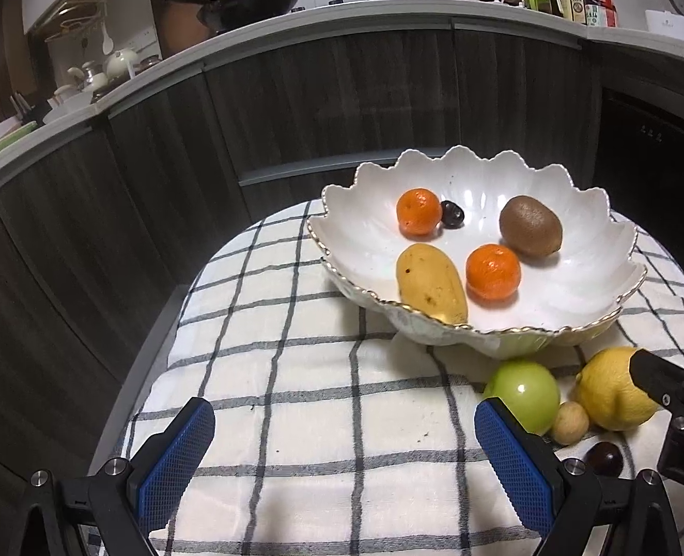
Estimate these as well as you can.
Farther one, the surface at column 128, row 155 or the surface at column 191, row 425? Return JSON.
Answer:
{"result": "surface at column 128, row 155"}
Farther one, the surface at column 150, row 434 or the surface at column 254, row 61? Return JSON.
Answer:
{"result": "surface at column 254, row 61"}
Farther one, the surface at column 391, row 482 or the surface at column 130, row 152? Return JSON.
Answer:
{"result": "surface at column 130, row 152"}
